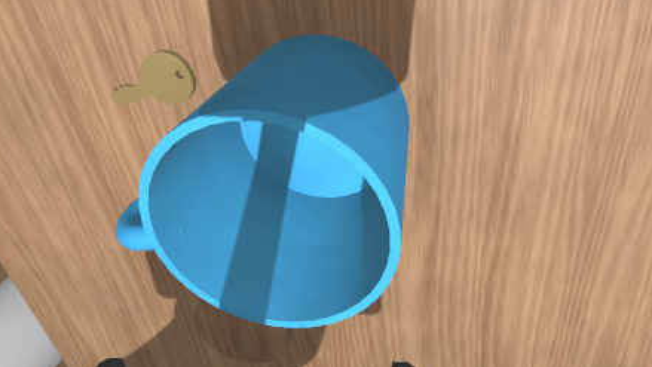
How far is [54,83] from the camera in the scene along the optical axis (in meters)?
0.215

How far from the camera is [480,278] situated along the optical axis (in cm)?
22.8

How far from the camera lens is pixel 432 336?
256 mm

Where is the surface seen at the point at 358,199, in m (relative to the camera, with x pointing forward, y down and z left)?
(0.202, 0.008, -0.015)

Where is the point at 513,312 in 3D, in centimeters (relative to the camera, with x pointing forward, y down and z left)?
(23.6, 7.0, -10.2)

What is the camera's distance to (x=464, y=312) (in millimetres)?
242

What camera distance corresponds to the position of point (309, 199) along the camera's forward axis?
0.212 metres

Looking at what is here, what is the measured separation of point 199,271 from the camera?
0.154 metres

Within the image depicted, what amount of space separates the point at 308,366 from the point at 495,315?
0.127 metres

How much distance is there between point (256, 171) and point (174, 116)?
4.7 cm

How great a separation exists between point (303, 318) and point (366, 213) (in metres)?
0.055

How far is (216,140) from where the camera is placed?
17.8cm

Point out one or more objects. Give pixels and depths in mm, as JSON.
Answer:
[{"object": "mug", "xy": [282, 187], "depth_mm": 214}, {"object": "key", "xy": [159, 80], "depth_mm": 199}]

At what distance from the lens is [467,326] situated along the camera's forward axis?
24.7 cm
